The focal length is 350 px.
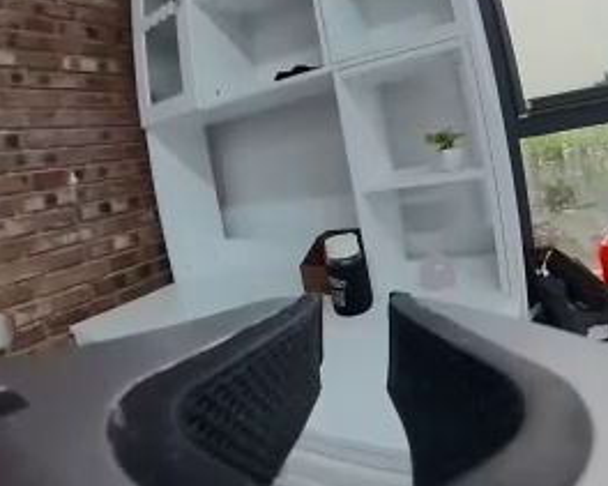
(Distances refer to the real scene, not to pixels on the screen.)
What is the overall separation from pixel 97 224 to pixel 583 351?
1219mm

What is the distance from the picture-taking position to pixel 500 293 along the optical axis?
61.8 cm

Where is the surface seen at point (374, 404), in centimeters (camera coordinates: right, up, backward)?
(8.6, -21.8, -47.0)

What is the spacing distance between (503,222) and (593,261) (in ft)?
2.683

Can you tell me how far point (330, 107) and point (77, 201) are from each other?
0.826 meters

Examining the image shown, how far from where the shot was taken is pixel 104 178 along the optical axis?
1067mm

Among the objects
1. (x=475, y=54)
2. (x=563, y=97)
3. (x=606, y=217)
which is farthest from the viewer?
(x=606, y=217)

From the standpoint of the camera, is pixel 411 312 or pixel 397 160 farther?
pixel 397 160

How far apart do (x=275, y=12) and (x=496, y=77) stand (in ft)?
2.504

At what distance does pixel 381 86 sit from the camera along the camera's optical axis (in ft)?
2.734

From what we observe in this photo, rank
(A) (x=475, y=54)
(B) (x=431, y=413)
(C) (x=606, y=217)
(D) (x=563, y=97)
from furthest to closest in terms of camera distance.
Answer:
(C) (x=606, y=217) > (D) (x=563, y=97) > (A) (x=475, y=54) > (B) (x=431, y=413)

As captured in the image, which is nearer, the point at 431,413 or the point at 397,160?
the point at 431,413

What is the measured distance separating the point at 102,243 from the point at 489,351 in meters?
1.207

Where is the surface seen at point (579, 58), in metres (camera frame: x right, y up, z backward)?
(0.942, 0.567, -0.843)

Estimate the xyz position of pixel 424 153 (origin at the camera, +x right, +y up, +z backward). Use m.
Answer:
(0.329, 0.234, -0.893)

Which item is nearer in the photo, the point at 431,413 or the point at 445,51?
the point at 431,413

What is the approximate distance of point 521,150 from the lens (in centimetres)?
105.3

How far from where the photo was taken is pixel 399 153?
929 mm

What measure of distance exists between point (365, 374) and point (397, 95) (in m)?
0.704

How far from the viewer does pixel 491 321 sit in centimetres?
8.9

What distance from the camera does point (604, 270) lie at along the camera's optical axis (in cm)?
96.7

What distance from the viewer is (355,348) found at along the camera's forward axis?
0.608 meters

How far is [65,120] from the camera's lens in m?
0.935
